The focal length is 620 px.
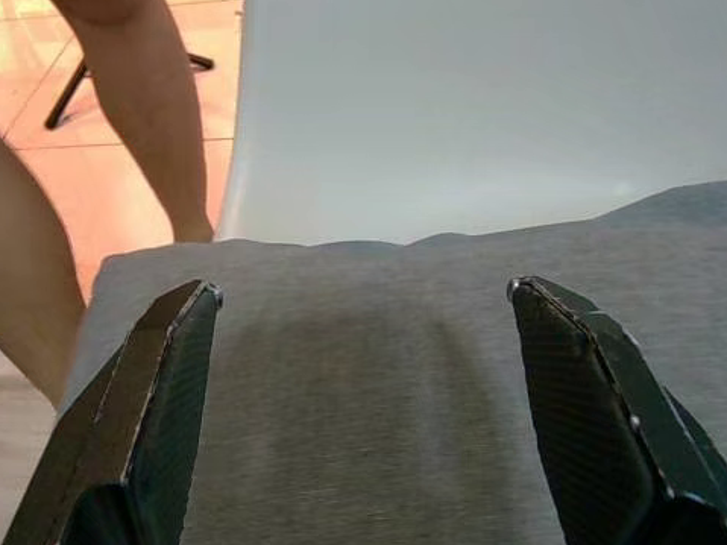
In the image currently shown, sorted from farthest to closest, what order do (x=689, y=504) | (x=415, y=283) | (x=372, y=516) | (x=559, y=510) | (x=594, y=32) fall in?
(x=594, y=32) → (x=415, y=283) → (x=372, y=516) → (x=559, y=510) → (x=689, y=504)

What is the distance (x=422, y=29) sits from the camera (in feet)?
1.025

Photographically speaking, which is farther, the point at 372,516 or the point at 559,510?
the point at 372,516

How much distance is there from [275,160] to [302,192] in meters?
0.024

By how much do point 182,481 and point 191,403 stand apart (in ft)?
0.036

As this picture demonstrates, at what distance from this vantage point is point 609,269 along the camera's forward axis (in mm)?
185

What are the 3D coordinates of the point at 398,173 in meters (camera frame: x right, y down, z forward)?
(0.020, -0.056, 0.347)

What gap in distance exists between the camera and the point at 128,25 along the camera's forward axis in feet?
1.973

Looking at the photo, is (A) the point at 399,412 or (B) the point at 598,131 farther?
(B) the point at 598,131

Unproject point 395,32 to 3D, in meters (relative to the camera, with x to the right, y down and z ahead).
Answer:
(0.017, -0.125, 0.315)

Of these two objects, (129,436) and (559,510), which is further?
(559,510)

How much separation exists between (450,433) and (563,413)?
0.064 m

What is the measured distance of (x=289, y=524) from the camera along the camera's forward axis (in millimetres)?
142

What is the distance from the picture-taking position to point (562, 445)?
9.1 centimetres

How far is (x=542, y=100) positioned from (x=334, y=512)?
0.253 m

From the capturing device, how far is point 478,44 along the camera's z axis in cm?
31.2

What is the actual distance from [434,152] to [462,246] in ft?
0.493

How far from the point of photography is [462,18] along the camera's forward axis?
1.007ft

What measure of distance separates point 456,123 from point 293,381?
213 millimetres

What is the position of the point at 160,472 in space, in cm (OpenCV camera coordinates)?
(-2.5, 2.5, 7.7)

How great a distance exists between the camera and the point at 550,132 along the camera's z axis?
0.331 metres

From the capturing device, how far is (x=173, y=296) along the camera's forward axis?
98mm

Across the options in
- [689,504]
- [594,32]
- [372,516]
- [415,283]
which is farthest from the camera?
[594,32]
